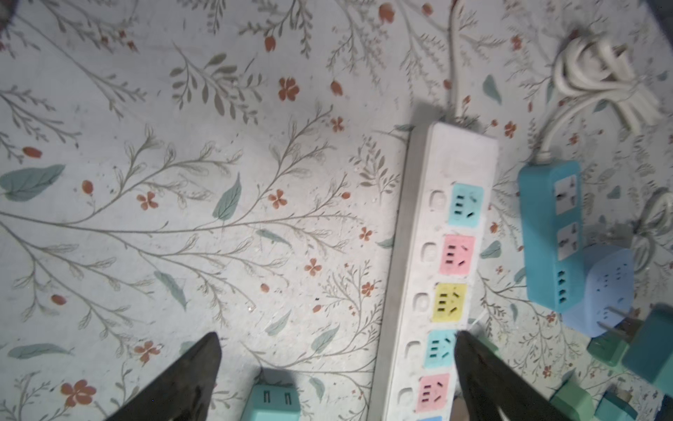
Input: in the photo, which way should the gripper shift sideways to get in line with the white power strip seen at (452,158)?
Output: right
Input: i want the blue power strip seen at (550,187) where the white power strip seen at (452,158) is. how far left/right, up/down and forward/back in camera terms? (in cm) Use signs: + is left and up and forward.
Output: (12.1, 1.9, -4.2)
